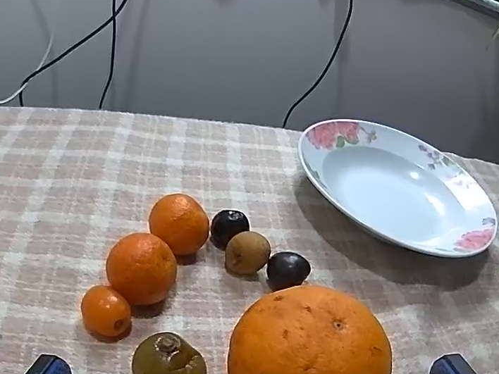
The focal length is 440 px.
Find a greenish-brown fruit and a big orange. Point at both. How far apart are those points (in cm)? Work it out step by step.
Greenish-brown fruit: at (170, 369), depth ≈ 17.3 cm
Big orange: at (309, 362), depth ≈ 15.8 cm
Difference in the image plane ≈ 5.6 cm
Depth difference = 17.3 - 15.8 = 1.5 cm
Straight-line distance = sqrt(difference in the image plane^2 + depth difference^2) = sqrt(5.6^2 + 1.5^2) = 5.8 cm
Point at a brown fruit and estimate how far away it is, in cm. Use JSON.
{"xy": [247, 253], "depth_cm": 25.0}
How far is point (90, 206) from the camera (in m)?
0.274
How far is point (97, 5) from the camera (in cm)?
43.2
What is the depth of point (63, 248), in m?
0.242
